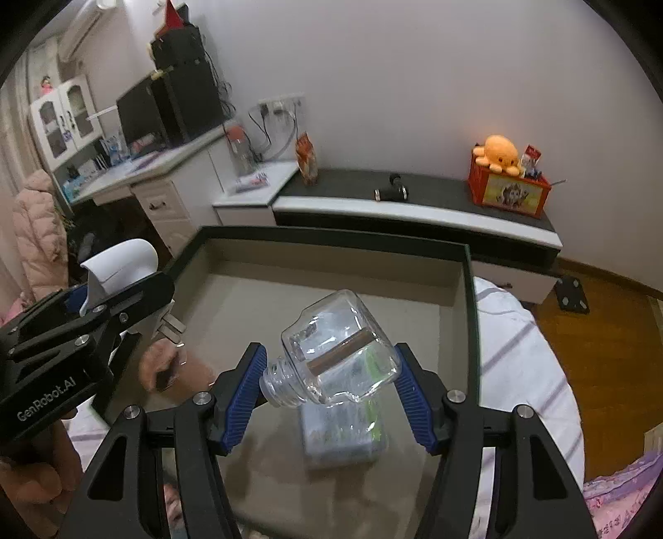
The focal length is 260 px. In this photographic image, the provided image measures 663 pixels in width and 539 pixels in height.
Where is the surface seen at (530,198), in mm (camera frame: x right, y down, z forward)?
(801, -337, 723)

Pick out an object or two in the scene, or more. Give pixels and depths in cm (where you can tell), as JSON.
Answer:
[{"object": "pale blue packet", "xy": [344, 434], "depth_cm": 13.4}, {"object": "clear glass jar", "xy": [340, 356]}]

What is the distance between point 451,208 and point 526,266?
0.391 m

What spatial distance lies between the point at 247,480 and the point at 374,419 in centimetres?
10.8

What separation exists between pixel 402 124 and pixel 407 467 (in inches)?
44.69

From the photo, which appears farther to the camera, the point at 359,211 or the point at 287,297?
the point at 359,211

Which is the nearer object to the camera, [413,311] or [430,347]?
[430,347]

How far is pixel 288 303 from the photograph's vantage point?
24.7 cm

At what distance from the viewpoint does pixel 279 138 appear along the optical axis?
3.570ft

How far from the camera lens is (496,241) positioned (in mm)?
770

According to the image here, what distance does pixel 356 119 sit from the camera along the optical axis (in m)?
0.935

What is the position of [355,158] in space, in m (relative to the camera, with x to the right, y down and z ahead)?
(0.133, -0.584, 1.080)

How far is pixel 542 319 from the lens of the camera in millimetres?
879

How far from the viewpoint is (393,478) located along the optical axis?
0.134m

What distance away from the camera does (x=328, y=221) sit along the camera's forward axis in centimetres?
95.0

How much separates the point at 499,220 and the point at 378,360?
96.3cm

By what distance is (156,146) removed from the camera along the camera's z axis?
1009mm

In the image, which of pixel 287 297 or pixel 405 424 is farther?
pixel 287 297
